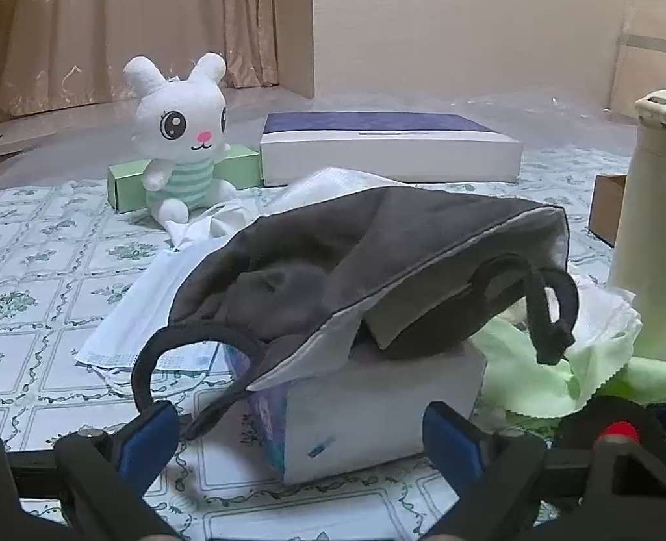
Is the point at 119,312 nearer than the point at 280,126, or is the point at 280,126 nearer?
the point at 119,312

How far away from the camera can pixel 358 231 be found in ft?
0.63

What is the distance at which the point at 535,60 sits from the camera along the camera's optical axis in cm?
147.0

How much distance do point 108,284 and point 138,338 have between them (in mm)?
96

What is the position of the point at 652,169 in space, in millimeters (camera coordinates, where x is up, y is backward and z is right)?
(61, -237, 189)

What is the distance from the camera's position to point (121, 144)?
84.4 centimetres

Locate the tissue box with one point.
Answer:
(381, 406)

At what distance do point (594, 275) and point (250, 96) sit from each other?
1.40 meters

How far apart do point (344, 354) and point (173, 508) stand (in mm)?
104

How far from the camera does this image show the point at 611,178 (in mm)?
459

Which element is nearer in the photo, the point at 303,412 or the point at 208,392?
the point at 303,412

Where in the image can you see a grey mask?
(368, 264)

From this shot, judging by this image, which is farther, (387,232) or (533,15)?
(533,15)

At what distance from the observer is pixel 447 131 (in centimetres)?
65.3

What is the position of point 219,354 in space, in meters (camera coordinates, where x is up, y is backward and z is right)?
(-0.051, -0.288, -0.069)

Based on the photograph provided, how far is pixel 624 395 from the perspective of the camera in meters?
0.24

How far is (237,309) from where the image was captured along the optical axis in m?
0.19

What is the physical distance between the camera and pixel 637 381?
0.765ft

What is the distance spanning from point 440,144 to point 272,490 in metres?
0.51
